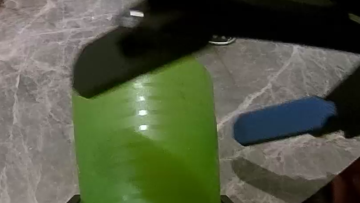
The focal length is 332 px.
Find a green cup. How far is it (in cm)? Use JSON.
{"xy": [147, 168], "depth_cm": 12.0}
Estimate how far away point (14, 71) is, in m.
0.234
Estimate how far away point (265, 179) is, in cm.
19.7
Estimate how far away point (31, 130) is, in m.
0.199
